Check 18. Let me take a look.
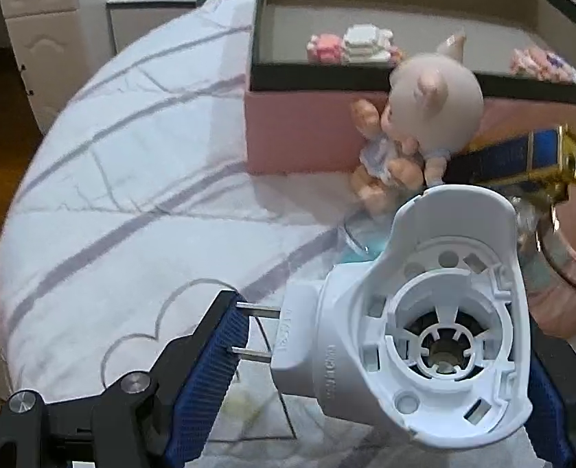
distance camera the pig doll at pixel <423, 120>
14.0 cm
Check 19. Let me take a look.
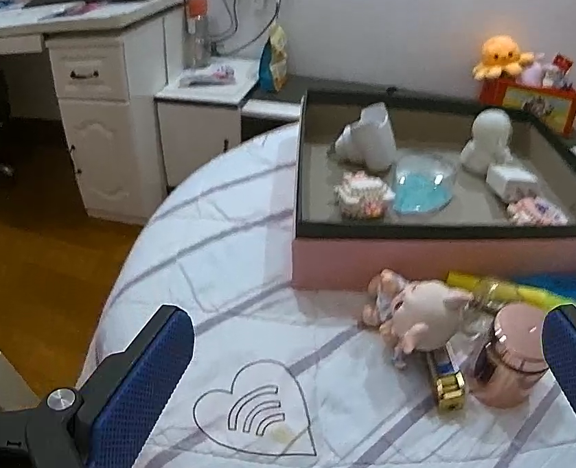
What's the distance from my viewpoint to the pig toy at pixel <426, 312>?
21.4 cm
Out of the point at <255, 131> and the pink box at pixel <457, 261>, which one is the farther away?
the point at <255, 131>
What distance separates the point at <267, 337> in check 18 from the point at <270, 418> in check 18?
2.9 cm
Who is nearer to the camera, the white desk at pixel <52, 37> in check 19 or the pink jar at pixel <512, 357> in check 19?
the pink jar
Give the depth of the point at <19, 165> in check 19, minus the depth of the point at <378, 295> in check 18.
162.2 cm
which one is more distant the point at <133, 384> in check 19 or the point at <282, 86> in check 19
the point at <282, 86> in check 19
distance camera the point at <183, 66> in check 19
140.2 cm
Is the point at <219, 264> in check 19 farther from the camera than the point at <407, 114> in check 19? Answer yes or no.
no
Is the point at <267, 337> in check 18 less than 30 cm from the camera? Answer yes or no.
yes
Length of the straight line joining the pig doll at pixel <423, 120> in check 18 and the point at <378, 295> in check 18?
7.9 cm
